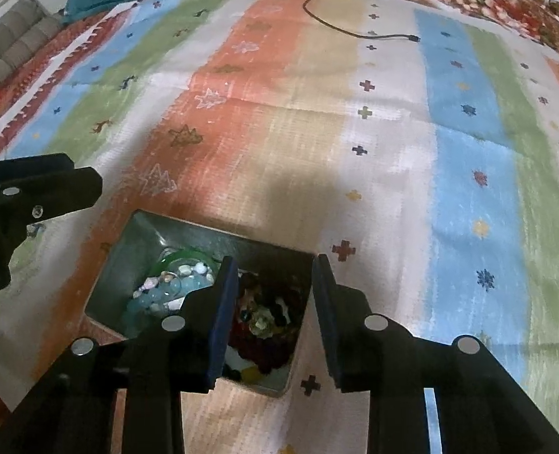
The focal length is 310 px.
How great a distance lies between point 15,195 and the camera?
0.250 ft

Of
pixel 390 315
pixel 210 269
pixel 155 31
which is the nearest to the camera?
pixel 390 315

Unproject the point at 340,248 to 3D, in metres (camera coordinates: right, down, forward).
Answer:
(0.052, 0.019, 0.257)

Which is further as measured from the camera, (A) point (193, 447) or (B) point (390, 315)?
(B) point (390, 315)

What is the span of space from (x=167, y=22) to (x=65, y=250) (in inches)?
18.46

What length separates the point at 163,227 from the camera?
22.5 centimetres

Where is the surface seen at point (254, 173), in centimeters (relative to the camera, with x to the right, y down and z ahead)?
(-2.5, -5.3, 29.7)

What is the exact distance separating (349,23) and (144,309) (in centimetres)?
51.3

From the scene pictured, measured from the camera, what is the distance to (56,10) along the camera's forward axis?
589mm

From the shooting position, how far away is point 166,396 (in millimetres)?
58

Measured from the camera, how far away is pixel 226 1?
48.8 cm

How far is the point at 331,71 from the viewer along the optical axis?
366mm

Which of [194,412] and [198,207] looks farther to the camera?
[198,207]

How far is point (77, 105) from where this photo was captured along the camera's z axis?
0.366m

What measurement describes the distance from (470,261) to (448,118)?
0.606 feet

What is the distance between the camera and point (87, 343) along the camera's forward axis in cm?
6.9

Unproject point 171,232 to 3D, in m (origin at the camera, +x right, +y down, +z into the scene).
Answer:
(-0.083, 0.006, 0.228)

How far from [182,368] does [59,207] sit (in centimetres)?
8.1

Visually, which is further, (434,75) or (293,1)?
(293,1)

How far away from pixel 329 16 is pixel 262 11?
0.124m

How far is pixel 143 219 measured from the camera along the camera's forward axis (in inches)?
8.45

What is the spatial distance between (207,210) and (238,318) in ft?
0.345

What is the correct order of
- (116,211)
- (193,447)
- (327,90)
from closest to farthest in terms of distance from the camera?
1. (193,447)
2. (116,211)
3. (327,90)
